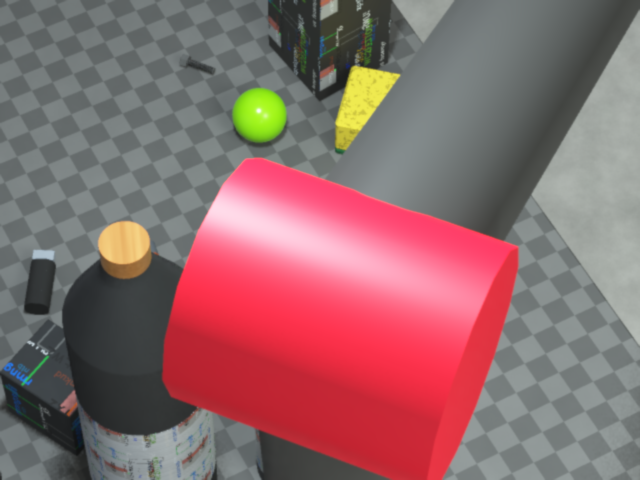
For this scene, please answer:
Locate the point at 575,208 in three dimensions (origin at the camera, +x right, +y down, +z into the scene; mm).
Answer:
(301, -37, 2422)

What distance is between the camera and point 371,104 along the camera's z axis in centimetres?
160.0

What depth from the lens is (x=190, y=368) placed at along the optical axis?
0.797 metres

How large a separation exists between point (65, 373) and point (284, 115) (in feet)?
0.965

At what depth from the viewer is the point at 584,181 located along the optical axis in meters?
2.443

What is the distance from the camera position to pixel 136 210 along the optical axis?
1591mm

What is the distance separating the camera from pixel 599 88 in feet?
8.269

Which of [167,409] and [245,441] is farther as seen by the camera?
[245,441]

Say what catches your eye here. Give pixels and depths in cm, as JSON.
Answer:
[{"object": "bolt", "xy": [195, 64], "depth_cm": 166.3}, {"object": "bottle", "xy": [130, 366], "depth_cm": 124.0}]

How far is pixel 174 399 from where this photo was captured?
4.213ft

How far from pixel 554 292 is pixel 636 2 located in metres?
0.563

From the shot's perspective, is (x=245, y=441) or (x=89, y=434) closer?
(x=89, y=434)

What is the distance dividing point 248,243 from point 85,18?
94.7 centimetres

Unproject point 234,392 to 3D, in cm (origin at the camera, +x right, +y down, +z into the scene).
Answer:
(-3.3, 5.9, 79.6)

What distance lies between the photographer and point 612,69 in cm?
253.7

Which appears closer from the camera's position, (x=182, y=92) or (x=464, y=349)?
(x=464, y=349)

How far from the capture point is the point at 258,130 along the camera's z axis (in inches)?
62.96

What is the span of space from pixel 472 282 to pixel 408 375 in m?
0.043
